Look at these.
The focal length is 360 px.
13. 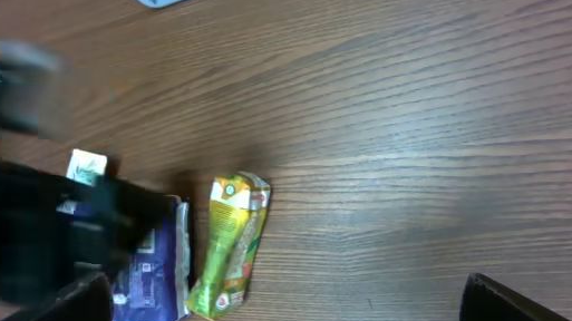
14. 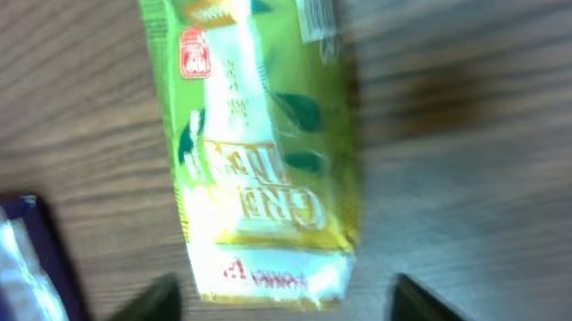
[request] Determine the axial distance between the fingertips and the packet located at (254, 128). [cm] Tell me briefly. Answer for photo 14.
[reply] 2.7 cm in the pointing direction.
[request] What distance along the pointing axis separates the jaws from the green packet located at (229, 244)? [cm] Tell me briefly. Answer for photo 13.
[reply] I'd say 20.2 cm.
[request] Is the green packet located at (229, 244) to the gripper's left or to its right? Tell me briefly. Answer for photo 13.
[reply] Left, I think.
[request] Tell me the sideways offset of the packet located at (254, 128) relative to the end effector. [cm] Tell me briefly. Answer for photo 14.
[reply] Looks like 0.9 cm left.
